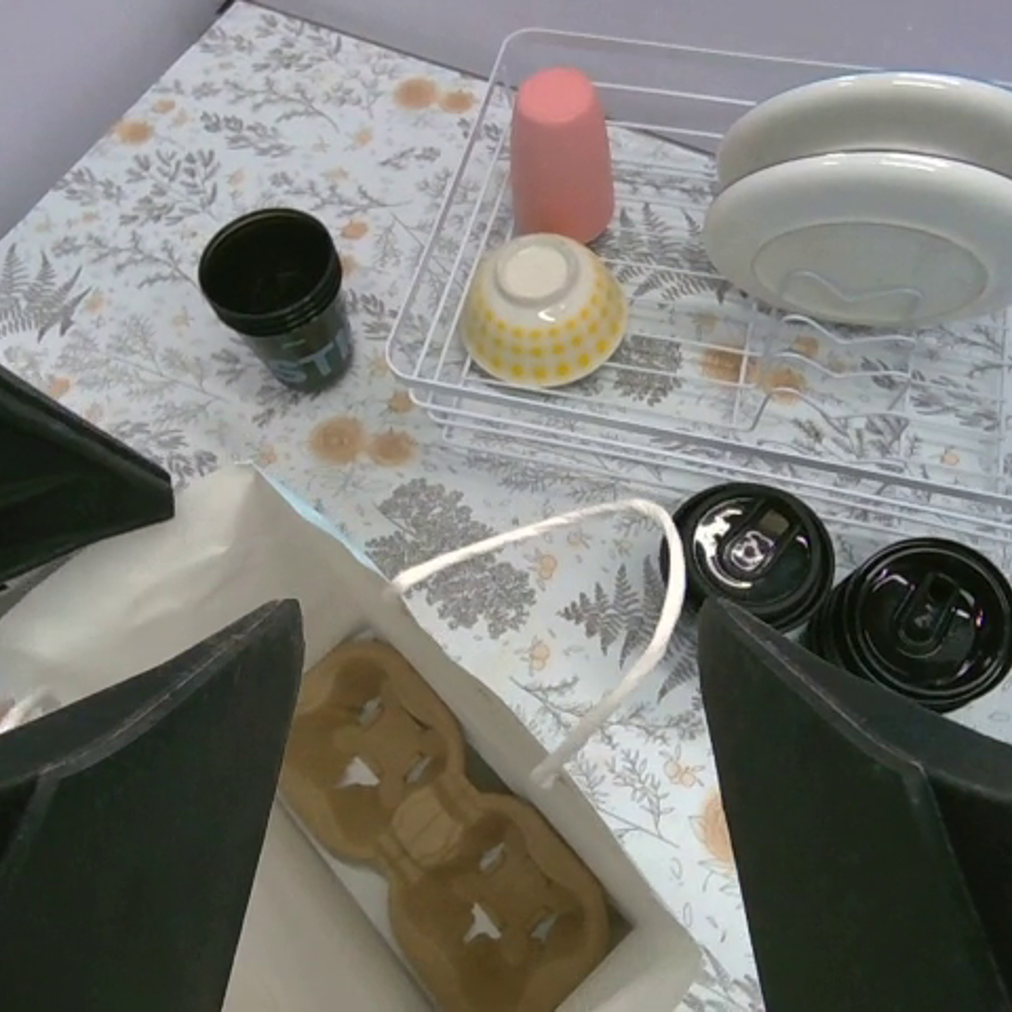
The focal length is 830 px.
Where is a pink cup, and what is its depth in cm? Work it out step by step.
Position in the image: (561, 148)
Edge pixels: (511, 154), (610, 154)
Size in pixels = 610 - 511 = 99 px
True size ≈ 6.9 cm
Depth = focal length * true size / size in pixels = 830 * 6.9 / 99 = 57.8 cm
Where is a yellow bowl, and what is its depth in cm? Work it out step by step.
Position in the image: (542, 317)
Edge pixels: (470, 287), (620, 337)
Size in pixels = sqrt((620 - 470)^2 + (337 - 287)^2) = 158 px
True size ≈ 10.9 cm
Depth = focal length * true size / size in pixels = 830 * 10.9 / 158 = 57.3 cm
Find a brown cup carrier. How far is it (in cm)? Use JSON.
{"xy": [500, 928], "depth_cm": 45.0}
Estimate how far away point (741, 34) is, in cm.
60.3
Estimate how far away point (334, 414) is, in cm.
60.7
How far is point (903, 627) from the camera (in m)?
0.451
